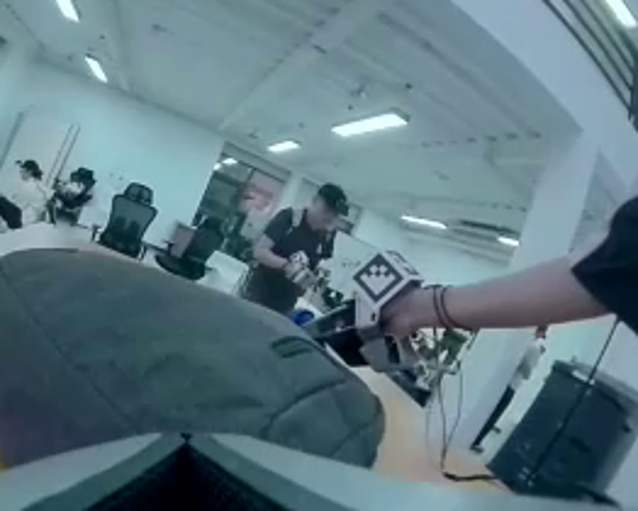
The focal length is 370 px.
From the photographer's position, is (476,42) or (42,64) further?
(42,64)

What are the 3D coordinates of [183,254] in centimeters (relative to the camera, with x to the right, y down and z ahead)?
(-162.9, -1.2, 430.8)

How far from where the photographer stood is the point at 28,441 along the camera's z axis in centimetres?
15.1

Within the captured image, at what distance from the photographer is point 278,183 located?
521.8 cm

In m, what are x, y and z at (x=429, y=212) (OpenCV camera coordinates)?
(1.521, -0.569, 5.263)

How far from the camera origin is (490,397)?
2.392 m

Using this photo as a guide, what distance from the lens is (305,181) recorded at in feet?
17.205

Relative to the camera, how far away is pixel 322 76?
11.924 ft

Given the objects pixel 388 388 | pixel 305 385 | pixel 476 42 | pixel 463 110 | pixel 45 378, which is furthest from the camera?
pixel 463 110

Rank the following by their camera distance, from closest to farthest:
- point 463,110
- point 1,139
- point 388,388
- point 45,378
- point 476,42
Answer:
point 45,378
point 388,388
point 476,42
point 463,110
point 1,139

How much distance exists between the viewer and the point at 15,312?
0.602ft

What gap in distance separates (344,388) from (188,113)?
5482mm

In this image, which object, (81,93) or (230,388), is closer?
(230,388)

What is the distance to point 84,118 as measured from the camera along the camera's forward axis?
14.423ft

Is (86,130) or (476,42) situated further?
(86,130)

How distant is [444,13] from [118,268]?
7.337 ft

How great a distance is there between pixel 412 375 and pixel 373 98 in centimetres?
271.0

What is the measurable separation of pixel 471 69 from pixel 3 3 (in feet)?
19.013

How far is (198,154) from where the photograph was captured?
501.0cm

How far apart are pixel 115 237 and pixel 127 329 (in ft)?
13.087

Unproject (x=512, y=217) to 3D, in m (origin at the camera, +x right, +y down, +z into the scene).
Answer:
(2.543, -0.471, 4.941)

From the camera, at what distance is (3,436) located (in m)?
0.162

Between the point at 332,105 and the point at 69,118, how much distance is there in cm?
372.8
